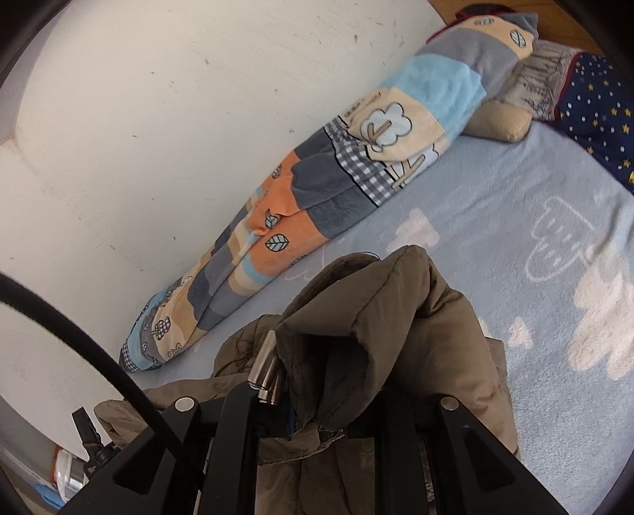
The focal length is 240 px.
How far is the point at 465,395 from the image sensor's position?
0.074 meters

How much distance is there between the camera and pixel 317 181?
456 millimetres

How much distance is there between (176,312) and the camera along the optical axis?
2.300ft

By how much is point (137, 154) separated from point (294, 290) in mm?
937

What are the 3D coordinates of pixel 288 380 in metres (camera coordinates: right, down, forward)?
(-0.009, 0.040, 0.083)

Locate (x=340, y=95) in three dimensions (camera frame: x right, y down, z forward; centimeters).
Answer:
(9.6, -63.3, 69.6)

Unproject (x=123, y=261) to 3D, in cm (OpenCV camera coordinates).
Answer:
(-108.5, -6.4, 106.8)

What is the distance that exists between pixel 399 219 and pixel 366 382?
37.8 centimetres

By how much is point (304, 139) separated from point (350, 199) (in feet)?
1.656

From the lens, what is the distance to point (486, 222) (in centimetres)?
26.1

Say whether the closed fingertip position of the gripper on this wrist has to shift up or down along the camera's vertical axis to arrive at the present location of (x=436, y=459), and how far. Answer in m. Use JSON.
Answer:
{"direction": "down", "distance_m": 0.023}

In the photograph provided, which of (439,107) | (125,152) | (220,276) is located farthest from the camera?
(125,152)

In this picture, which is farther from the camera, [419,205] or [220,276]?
[220,276]

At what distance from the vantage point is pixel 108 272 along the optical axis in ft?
3.132

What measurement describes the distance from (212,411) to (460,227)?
349 millimetres

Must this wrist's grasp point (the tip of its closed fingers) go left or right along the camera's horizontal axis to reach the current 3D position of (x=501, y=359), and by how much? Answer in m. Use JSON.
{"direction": "right", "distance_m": 0.136}

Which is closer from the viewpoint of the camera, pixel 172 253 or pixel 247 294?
pixel 247 294

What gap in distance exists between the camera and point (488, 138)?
1.082 feet

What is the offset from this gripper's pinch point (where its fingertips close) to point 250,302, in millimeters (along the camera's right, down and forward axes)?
(-166, 40, 485)

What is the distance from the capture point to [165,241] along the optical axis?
1038mm

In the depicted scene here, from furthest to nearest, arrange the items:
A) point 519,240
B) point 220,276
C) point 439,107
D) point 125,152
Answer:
1. point 125,152
2. point 220,276
3. point 439,107
4. point 519,240

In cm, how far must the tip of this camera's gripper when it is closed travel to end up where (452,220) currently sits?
29.5

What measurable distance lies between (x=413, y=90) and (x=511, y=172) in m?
0.214

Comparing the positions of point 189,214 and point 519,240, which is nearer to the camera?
point 519,240

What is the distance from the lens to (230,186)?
2.959 feet

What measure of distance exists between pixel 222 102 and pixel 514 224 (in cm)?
93.0

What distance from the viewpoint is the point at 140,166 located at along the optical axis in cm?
78.6
